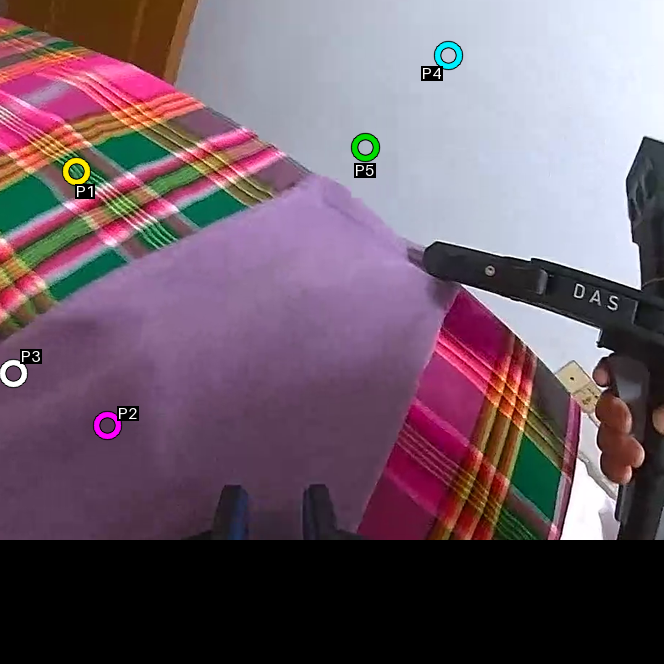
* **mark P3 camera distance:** 0.120 m.
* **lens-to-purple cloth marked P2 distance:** 0.123 m.
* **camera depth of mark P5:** 1.110 m.
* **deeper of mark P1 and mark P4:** Mark P4.
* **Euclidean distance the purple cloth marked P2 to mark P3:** 0.041 m.
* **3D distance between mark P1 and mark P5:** 0.964 m.
